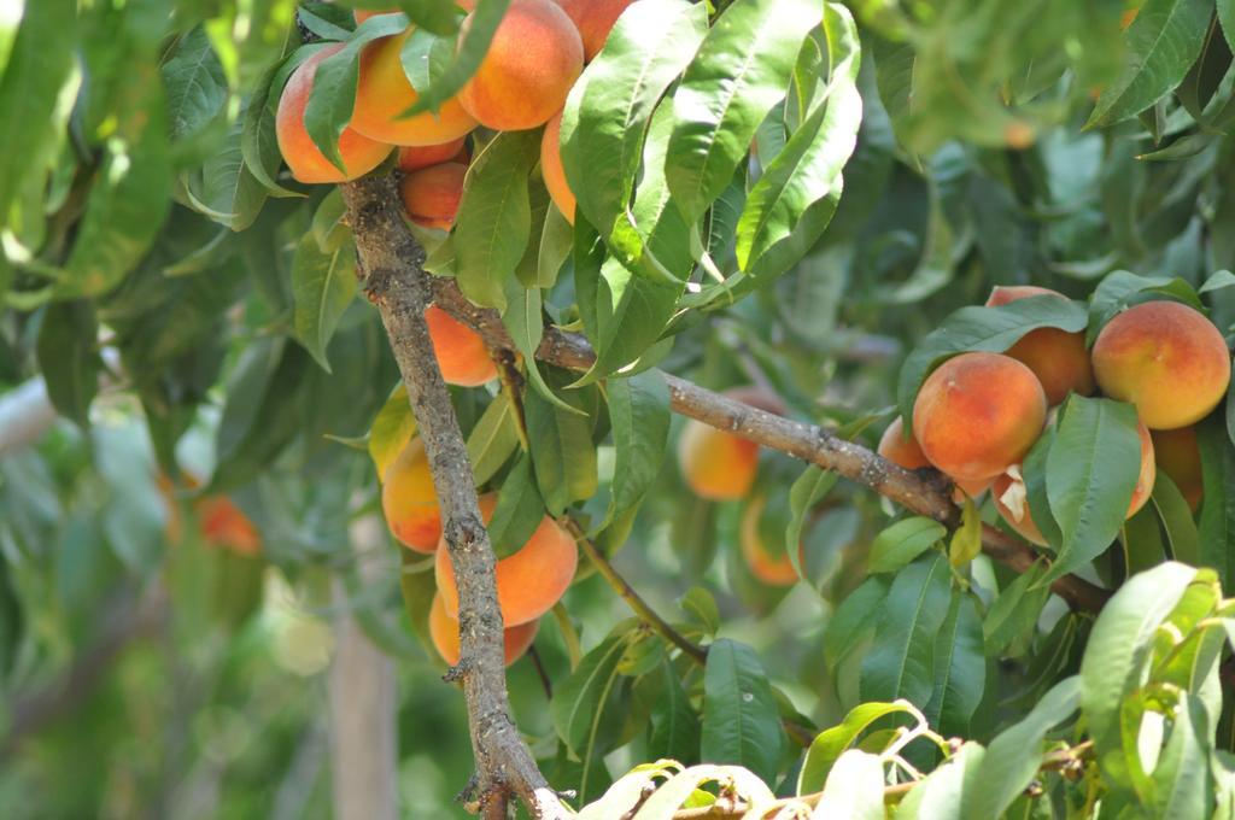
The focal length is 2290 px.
**Question:** Need depth of the peach near [1020, 502] from the camera. Measure in inches. Return JSON.
**Answer:** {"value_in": 43.3}

**Question:** From where this photo was taken, how far away is the green leaf near [1125, 654] (inches)? Return JSON.
**Answer:** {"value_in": 33.9}

**Question:** What distance is the tree branch near [788, 441] from the camera at (inches)? Return JSON.
**Answer:** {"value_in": 44.0}

